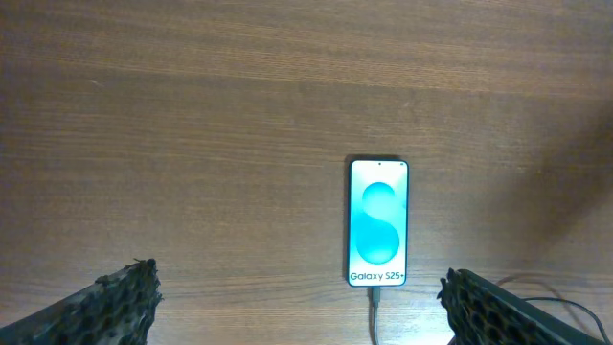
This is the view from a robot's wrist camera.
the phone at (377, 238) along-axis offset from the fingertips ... 0.243 m
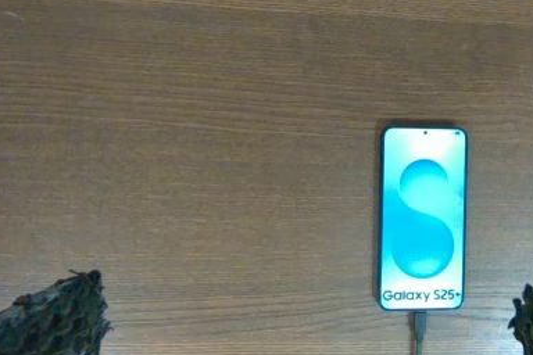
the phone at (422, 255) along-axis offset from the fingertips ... 0.237 m
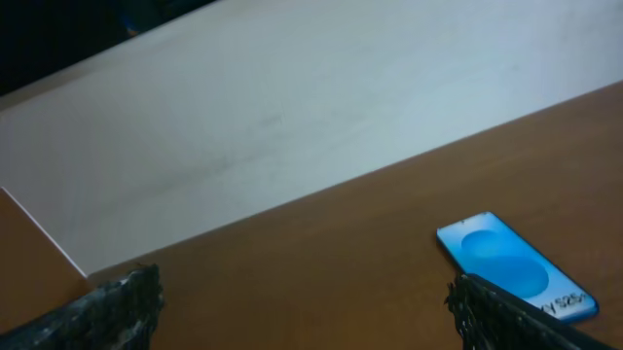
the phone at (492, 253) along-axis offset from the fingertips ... 0.202 m
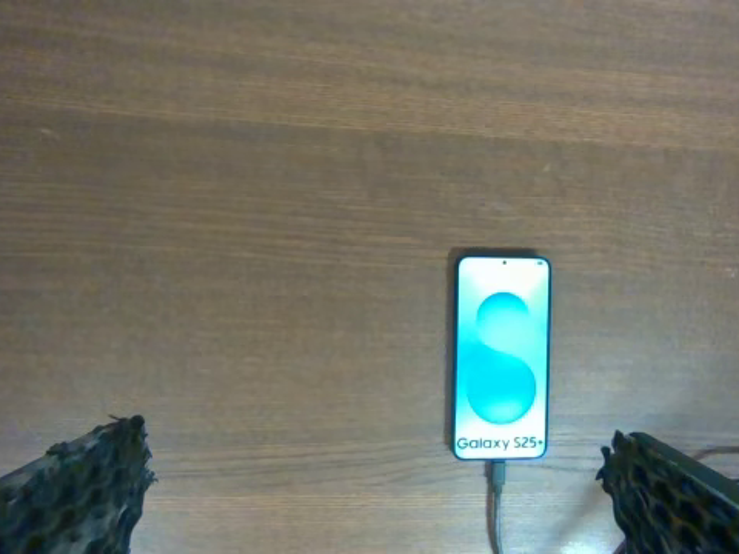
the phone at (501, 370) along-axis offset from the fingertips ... 0.247 m
